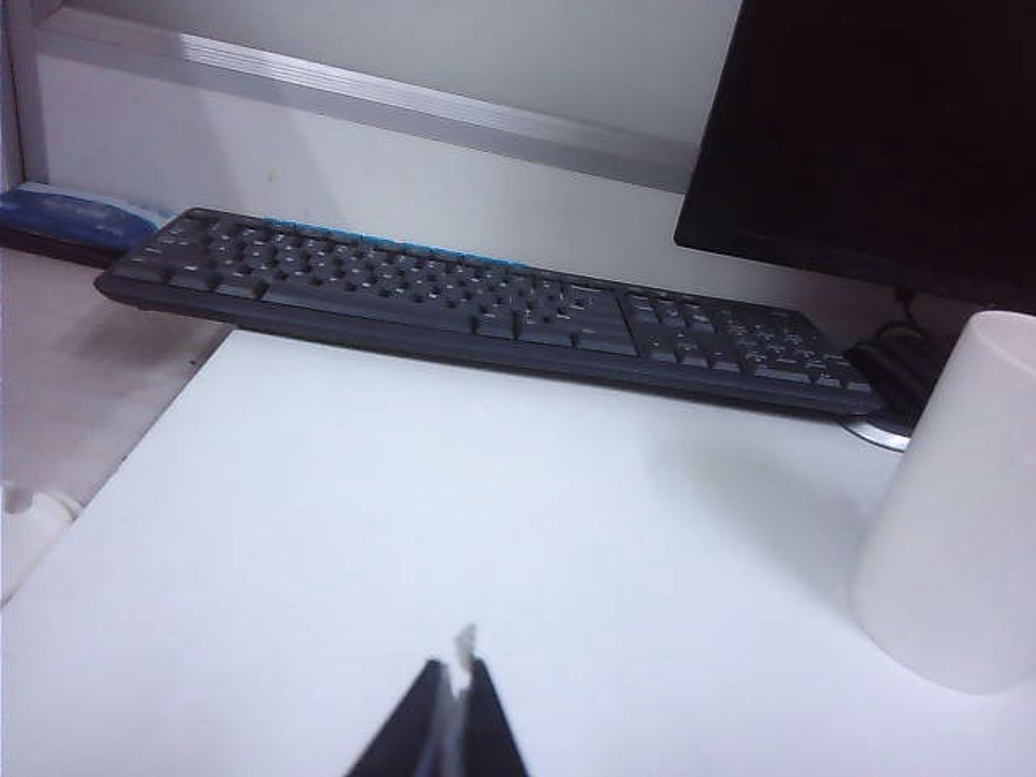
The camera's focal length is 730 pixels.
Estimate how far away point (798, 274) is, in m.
0.60
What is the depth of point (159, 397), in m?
0.36
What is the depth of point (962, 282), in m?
0.44
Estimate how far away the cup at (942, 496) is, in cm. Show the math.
Actual size ≈ 11.4 cm
Endpoints: (942, 373), (942, 685)
Apparent size = 685 - 373 = 312 px
Depth = focal length × actual size / apparent size = 730 × 11.4 / 312 = 26.7 cm
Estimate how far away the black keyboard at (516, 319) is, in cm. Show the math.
Actual size ≈ 42.6 cm
Endpoints: (131, 252), (871, 381)
Apparent size = √((871 - 131)² + (381 - 252)²) = 751 px
Depth = focal length × actual size / apparent size = 730 × 42.6 / 751 = 41.4 cm
